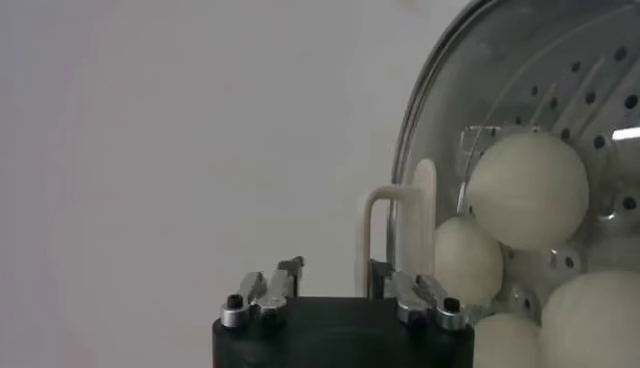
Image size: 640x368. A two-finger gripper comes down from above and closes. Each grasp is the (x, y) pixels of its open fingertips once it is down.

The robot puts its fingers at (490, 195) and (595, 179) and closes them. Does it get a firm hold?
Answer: Yes

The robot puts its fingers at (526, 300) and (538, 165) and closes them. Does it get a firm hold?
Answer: No

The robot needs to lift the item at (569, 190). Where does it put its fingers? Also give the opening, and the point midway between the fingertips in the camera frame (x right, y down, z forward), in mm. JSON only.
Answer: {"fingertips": [[524, 258], [538, 121]], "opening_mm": 88, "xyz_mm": [135, 4, 209]}

